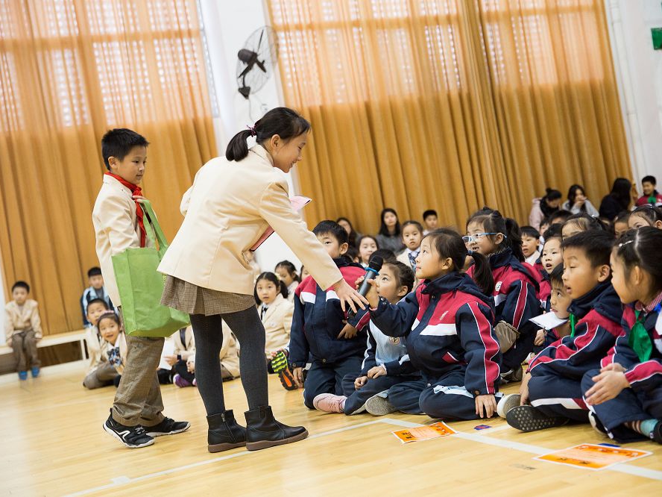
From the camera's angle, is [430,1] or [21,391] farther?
[430,1]

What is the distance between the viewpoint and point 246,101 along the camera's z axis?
7.54 meters

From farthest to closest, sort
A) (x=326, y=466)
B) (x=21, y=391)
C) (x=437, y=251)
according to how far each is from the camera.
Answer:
(x=21, y=391), (x=437, y=251), (x=326, y=466)

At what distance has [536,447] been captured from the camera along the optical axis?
2083 millimetres

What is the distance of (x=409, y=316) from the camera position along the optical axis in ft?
9.49

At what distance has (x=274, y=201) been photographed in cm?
251

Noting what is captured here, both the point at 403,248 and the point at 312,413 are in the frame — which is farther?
the point at 403,248

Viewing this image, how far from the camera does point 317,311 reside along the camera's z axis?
3.27m

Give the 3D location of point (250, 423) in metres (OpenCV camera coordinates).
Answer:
(-0.29, 0.62, 2.63)

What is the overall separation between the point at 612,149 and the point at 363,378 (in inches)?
275

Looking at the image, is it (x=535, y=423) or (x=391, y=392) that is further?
(x=391, y=392)

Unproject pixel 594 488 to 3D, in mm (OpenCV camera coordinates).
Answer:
(593, 539, 1640)

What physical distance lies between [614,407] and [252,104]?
607 cm

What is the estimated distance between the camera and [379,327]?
282cm

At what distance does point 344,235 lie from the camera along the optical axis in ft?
11.5

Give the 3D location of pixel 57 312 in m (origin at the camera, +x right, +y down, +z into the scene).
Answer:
(-2.73, 0.64, 7.37)

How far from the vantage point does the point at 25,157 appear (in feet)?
24.0

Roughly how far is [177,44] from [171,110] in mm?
713

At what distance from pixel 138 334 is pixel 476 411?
135cm

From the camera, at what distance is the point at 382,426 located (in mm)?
2712

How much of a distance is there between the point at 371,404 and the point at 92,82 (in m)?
5.70

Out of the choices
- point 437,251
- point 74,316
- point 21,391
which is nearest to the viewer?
point 437,251

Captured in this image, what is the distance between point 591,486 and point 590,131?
315 inches
